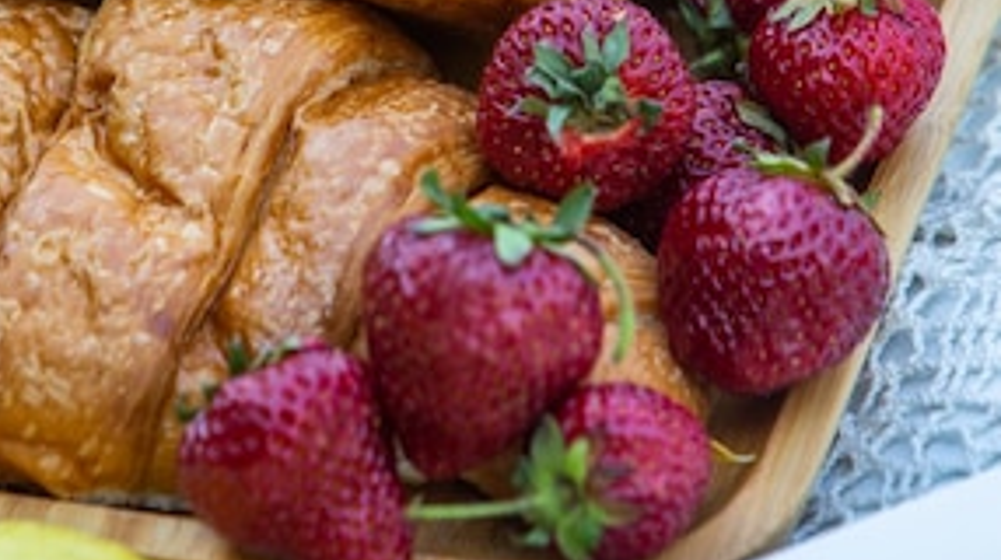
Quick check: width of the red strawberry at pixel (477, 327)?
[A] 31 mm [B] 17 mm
A
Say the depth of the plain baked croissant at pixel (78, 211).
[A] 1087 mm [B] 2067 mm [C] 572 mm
C
